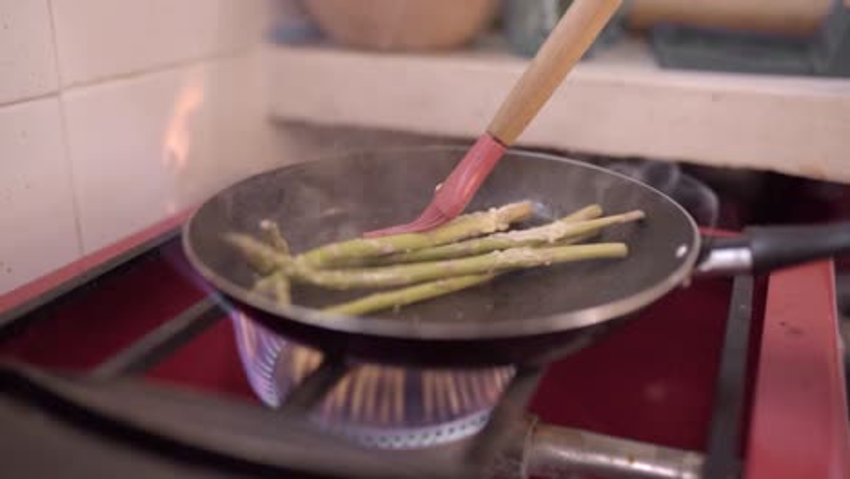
how far the bundle of asparagus at (425, 256) from pixel (331, 93)
=> Somewhere around 26.2cm.
From the camera, how far is the pan rim at (451, 327)?
=> About 49.9cm from the camera.
depth of the bundle of asparagus at (425, 256)
=> It's roughly 61.8cm from the lens.
Tell me the distance from the camera to pixel (296, 87).
=> 85.9cm.
what is distance of pixel (68, 86) to the camera
=> Pixel (68, 86) sits about 66.8cm away.
